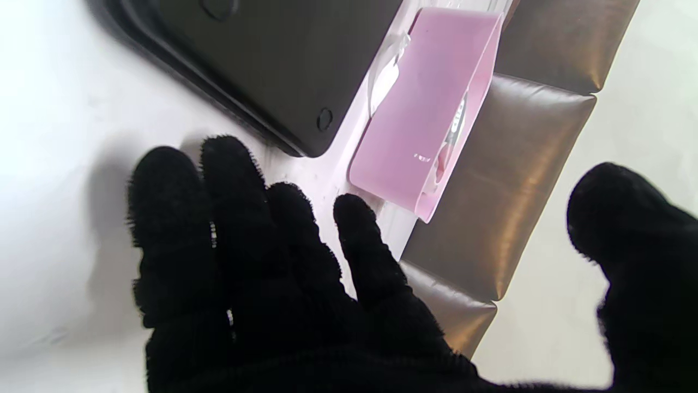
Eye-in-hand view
the pink box at (428, 116) depth: 216 millimetres
the surface at (152, 144) depth: 104 millimetres
depth offset the surface at (382, 147) relative to the surface at (75, 70): 148 millimetres
foreground pick, the surface at (438, 34) vs the surface at (556, 328): the surface at (438, 34)
